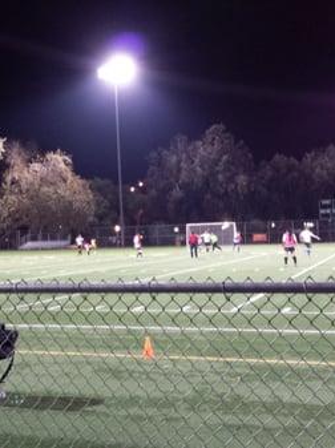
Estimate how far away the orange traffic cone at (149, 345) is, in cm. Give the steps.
Opposite edges: (148, 335), (148, 358)
True span ≈ 26.4 cm
Span in pixels = 358 − 335 = 23 px
Focal length ≈ 750 px
Depth = focal length × true span ÷ span in pixels = 750 × 26.4 ÷ 23 = 860.9 cm
